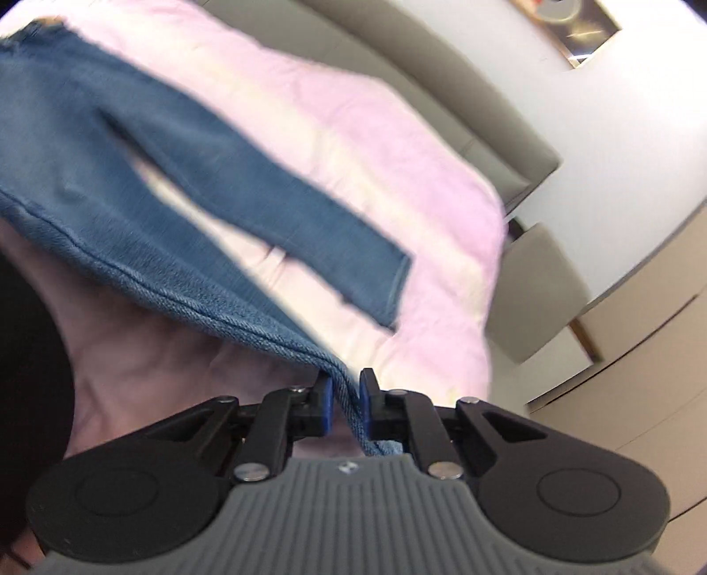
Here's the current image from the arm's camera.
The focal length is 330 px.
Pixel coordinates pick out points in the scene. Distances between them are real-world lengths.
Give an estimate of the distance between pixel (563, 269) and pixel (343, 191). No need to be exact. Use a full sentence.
The actual distance between pixel (563, 269) and pixel (343, 191) is close to 35 inches.
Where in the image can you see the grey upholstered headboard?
(442, 75)
